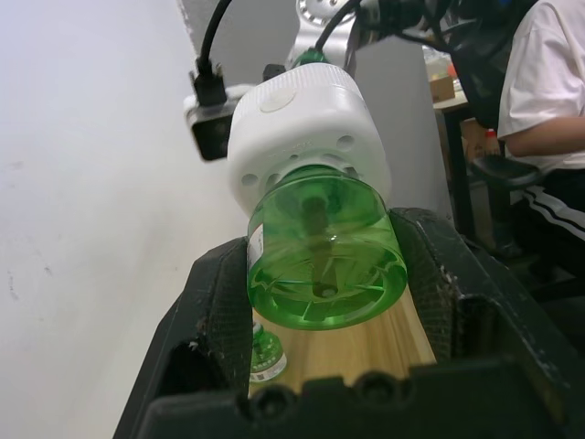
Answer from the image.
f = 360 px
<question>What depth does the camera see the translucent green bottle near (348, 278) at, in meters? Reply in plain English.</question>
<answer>The range from the camera to the translucent green bottle near (348, 278) is 0.094 meters.</answer>
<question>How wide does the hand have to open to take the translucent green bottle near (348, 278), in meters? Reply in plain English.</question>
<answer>The translucent green bottle near (348, 278) is roughly 0.038 meters across.</answer>
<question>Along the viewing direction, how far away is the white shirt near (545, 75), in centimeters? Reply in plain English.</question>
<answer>Looking through the camera, the white shirt near (545, 75) is about 80.0 centimeters away.</answer>
